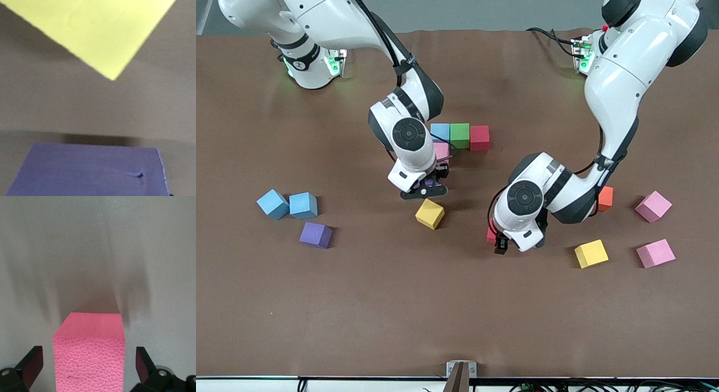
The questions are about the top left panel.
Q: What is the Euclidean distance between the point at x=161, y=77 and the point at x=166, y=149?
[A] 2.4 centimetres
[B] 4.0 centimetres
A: B
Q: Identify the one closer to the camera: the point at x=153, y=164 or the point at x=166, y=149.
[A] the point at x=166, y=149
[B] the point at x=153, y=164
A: B
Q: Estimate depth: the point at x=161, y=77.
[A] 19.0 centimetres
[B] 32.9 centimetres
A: A
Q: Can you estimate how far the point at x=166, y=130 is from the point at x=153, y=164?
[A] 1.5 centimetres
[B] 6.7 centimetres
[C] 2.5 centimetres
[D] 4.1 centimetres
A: D
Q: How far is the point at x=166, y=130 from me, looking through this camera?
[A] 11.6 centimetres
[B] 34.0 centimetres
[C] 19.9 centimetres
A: C
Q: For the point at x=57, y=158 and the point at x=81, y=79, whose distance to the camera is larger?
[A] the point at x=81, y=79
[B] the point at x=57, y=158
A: A
